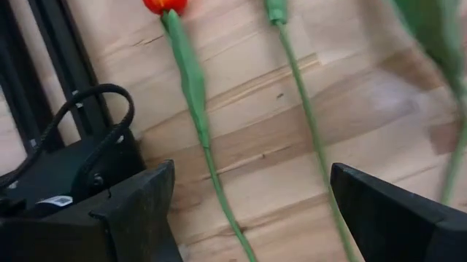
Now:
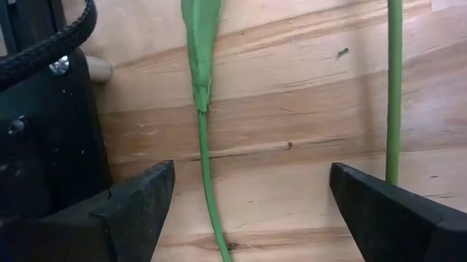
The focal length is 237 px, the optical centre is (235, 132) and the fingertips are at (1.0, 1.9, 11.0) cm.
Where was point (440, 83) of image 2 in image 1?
[335, 103]
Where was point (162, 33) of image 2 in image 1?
[171, 104]
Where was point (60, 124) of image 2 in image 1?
[122, 172]
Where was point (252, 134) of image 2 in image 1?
[239, 154]
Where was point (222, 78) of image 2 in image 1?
[214, 124]
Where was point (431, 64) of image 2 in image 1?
[328, 94]
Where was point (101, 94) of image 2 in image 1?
[141, 148]
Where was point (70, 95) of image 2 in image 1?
[126, 154]
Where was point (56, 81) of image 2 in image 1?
[117, 147]
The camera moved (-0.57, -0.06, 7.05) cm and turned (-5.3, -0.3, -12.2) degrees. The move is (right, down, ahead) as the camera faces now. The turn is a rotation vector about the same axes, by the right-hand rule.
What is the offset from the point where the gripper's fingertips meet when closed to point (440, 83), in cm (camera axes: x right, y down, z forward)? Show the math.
Same point in image 1: (335, 103)
Lens distortion: small
Corrected for the turn = (335, 103) rotated by (5.3, 0.3, 12.2) degrees = (344, 103)
Shift in x = 344 − 440 = -96 px
Pixels from centre = 344 − 235 = 109 px
Depth = (focal length × move right − pixels from centre × move ahead) / shift = (237 × (-0.57) − 109 × 7.05) / (-96) = (-135.09 − 768.45) / (-96) = -903.54 / (-96) = 9.4 cm
Right of the camera ≈ 8.3 cm
Down from the camera ≈ -2.0 cm
From the fingertips = (right, down, depth) − fingertips = (8.3, -2.0, 9.4) − (1.0, 1.9, 11.0) = (7.3, -3.9, -1.6) cm
If I closed now, would that point be between the fingertips? no
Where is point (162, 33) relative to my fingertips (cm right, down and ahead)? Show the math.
Same point in image 1: (171, 104)
Lens distortion: small
Corrected for the turn = (171, 104) rotated by (5.3, 0.3, 12.2) degrees = (181, 69)
Shift in y = 69 − 33 = 36 px
Pixels from centre = 69 − 132 = -63 px
Depth = (focal length × move down − pixels from centre × move ahead) / shift = (237 × (-0.06) − (-63) × 7.05) / 36 = (-14.22 − (-444.15)) / 36 = 429.93 / 36 = 11.9 cm
Right of the camera = (x − centre x) × depth / focal length = (162 − 235) × 11.9 / 237 = -3.7 cm
Down from the camera = (y − centre y) × depth / focal length = (33 − 132) × 11.9 / 237 = -5.0 cm
From the fingertips = (right, down, depth) − fingertips = (-3.7, -5.0, 11.9) − (1.0, 1.9, 11.0) = (-4.7, -6.9, 0.9) cm
If I closed now, would that point be between the fingertips? no
